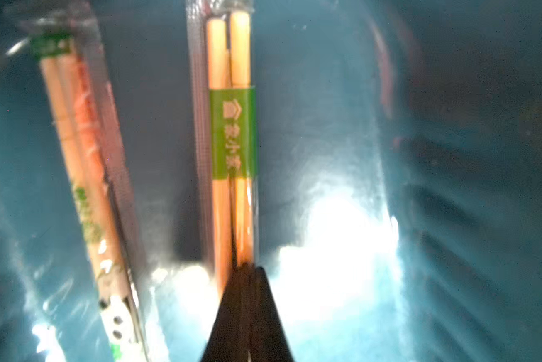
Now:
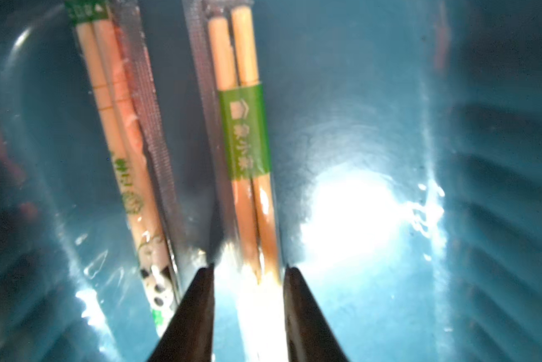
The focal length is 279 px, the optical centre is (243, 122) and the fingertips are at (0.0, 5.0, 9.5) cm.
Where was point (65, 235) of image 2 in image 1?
[23, 266]
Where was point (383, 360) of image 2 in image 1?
out of view
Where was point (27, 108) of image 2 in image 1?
out of view
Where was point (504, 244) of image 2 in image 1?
[453, 275]
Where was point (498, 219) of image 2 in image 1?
[446, 249]
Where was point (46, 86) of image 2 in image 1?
[6, 120]
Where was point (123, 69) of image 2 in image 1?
[85, 101]
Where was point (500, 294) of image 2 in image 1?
[454, 326]
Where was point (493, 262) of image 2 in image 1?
[446, 294]
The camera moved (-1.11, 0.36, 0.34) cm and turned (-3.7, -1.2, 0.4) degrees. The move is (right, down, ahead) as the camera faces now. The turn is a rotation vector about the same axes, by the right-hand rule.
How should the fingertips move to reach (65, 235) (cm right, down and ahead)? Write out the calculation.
In image 1: (23, 266)
Lens distortion: small
Without the rotation = (23, 266) rotated by (3.7, 1.2, -0.4) degrees = (40, 243)
Disparity in x = 40 - 65 = -25 px
Pixels from centre = 40 - 243 = -203 px
Depth = (focal length * move right - pixels from centre * move ahead) / disparity = (279 * (-1.11) - (-203) * 0.34) / (-25) = (-309.69 - (-69.02)) / (-25) = -240.67 / (-25) = 9.6 cm
Right of the camera ~ -6.2 cm
Down from the camera ~ 3.7 cm
From the fingertips = (right, down, depth) - fingertips = (-6.2, 3.7, 9.6) - (0.0, 5.0, 9.5) = (-6.2, -1.3, 0.1) cm
Between the fingers? no
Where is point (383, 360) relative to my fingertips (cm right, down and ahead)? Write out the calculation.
In image 1: out of view, so can't triangulate
Depth by eye ~ 11.2 cm
Right of the camera ~ 5.6 cm
Down from the camera ~ 9.0 cm
From the fingertips = (right, down, depth) - fingertips = (5.6, 9.0, 11.2) - (0.0, 5.0, 9.5) = (5.6, 4.0, 1.7) cm
Between the fingers? no
